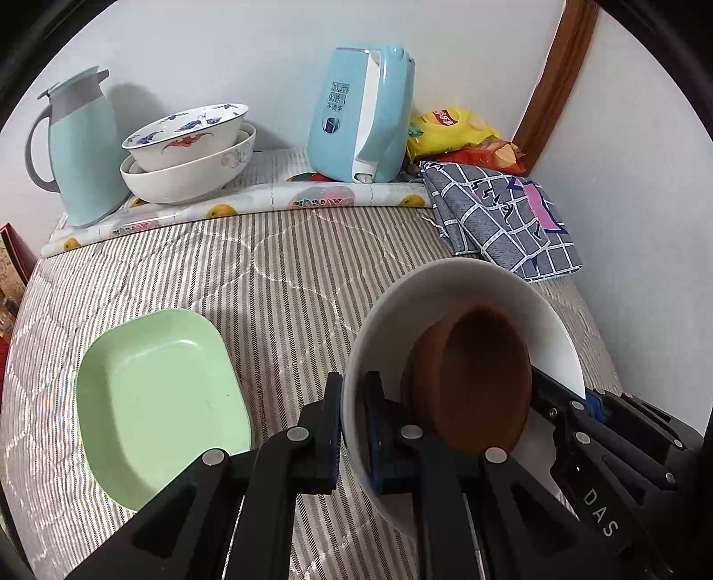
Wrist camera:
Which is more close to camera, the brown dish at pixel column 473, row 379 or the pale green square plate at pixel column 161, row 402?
The brown dish.
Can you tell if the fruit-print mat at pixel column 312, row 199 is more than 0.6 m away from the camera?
No.
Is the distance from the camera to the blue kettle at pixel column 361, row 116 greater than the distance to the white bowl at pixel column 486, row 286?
Yes.
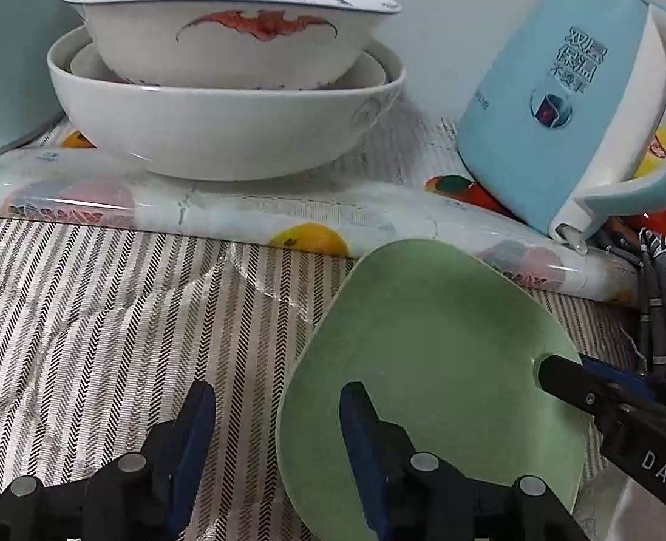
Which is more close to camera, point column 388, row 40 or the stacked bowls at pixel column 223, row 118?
The stacked bowls at pixel column 223, row 118.
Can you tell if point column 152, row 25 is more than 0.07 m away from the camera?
Yes.
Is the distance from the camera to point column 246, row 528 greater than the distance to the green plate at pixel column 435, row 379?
No.
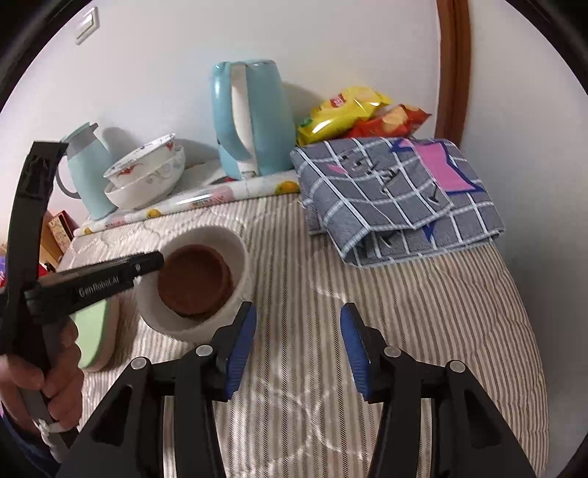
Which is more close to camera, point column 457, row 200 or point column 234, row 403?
Point column 234, row 403.
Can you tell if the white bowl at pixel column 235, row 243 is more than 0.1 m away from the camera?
Yes.
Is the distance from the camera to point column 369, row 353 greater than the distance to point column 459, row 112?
No.
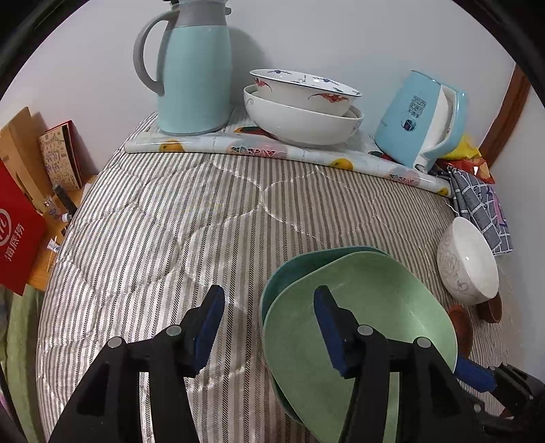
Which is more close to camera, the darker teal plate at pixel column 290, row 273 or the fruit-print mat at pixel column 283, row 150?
The darker teal plate.
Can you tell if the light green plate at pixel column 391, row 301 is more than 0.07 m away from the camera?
Yes.
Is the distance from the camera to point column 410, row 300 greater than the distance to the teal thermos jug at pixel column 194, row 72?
No.
